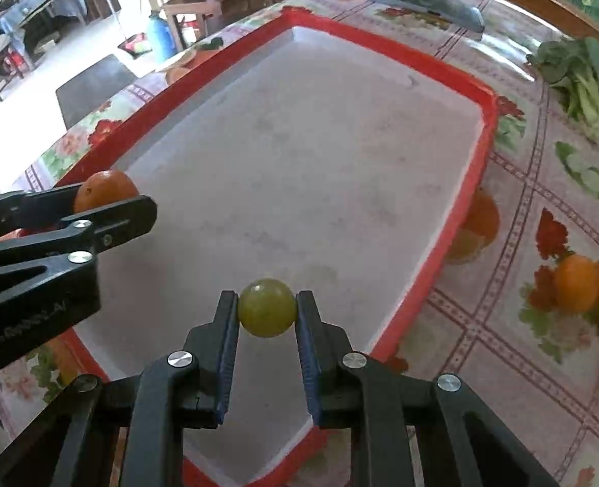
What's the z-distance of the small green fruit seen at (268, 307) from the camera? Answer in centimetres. 11.1 cm
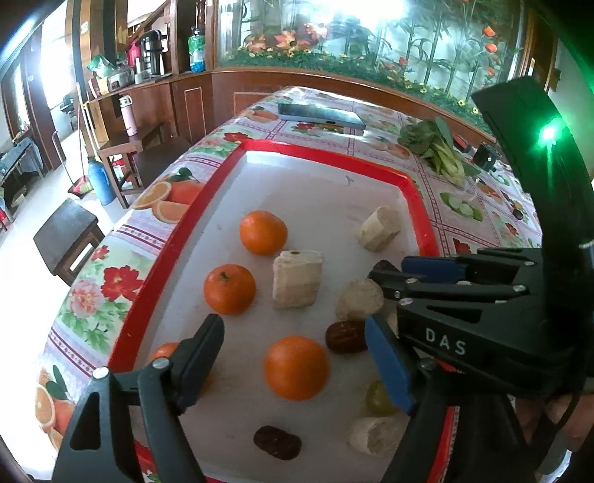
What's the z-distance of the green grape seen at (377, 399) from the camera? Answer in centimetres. 10.4 cm
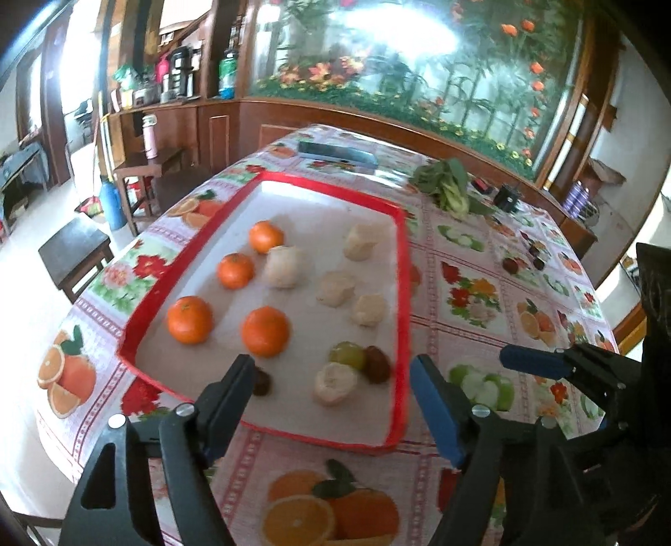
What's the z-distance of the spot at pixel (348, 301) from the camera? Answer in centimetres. 23.3 cm
